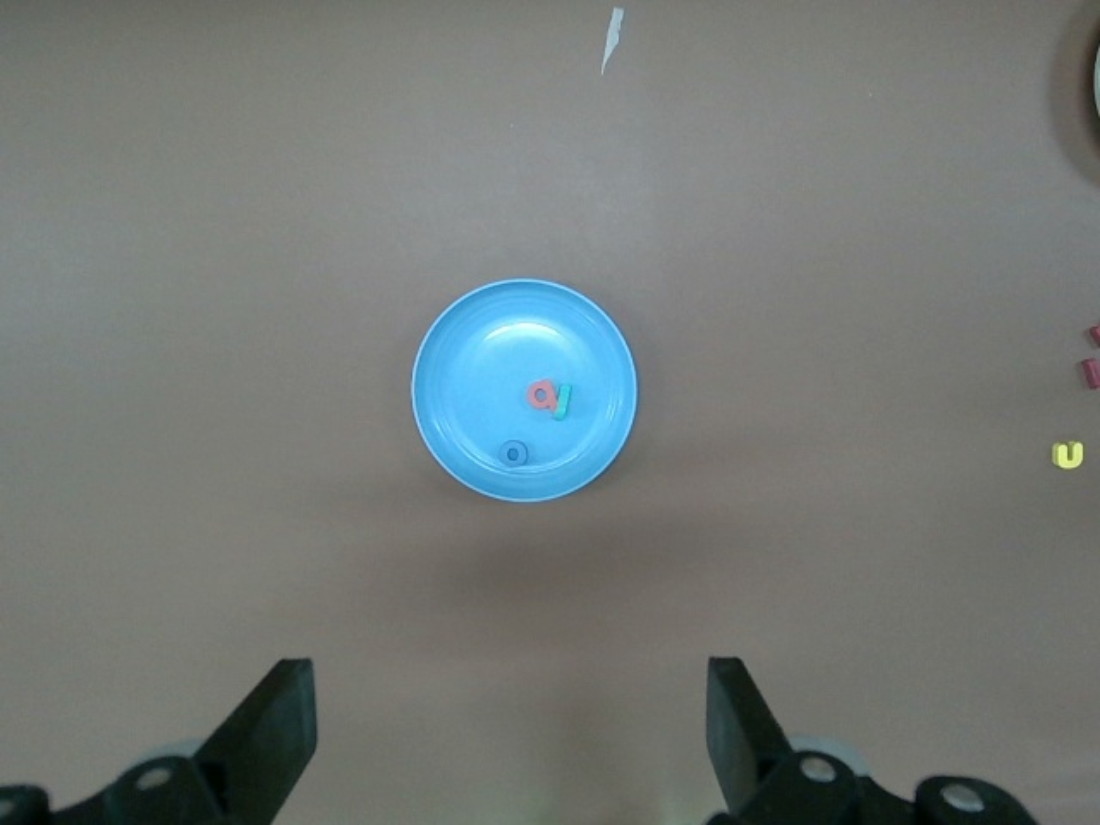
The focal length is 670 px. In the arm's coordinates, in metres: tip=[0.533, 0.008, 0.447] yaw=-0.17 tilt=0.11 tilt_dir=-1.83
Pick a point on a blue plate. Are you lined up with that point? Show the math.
Blue plate: pixel (525, 378)
Spot straight below the gripper: (548, 393)
Gap right in the picture ≈ -0.022 m
Gap up in the picture ≈ 0.014 m
Picture right, in the arm's axes = (cos(yaw), sin(yaw)) = (cos(-0.17), sin(-0.17)) = (0.986, -0.169)
Picture up, in the arm's axes = (-sin(yaw), cos(yaw)) = (0.169, 0.986)
Move = gap right × picture right + gap up × picture up = -0.022 × (0.986, -0.169) + 0.014 × (0.169, 0.986) = (-0.019, 0.018) m
New position = tip + move = (0.533, 0.008) + (-0.019, 0.018) = (0.514, 0.026) m
Distance to move = √((-0.019)² + 0.018²) = 0.026 m
Lined up (within 0.02 m)? 0.026 ≥ 0.02, so no
